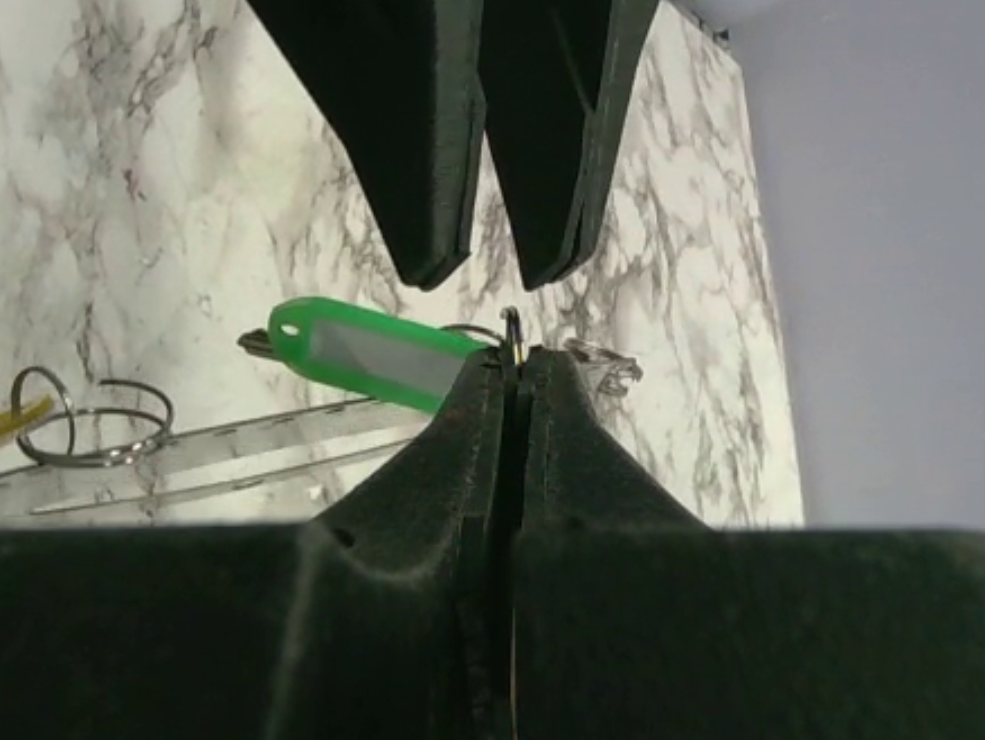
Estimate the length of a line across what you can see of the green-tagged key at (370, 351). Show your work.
Physical span ≈ 1.5 cm
Endpoints: (360, 392), (381, 314)
Span in pixels = √((381 - 360)² + (392 - 314)²) = 81 px
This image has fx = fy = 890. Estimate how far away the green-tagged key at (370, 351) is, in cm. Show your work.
Depth = focal length × physical span / span in pixels = 890 × 1.5 / 81 = 16.5 cm
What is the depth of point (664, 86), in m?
0.795
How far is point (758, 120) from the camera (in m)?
0.943
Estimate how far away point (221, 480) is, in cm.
35.8
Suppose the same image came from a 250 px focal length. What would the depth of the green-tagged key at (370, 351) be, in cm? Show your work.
Depth = focal length × physical span / span in pixels = 250 × 1.5 / 81 = 4.6 cm
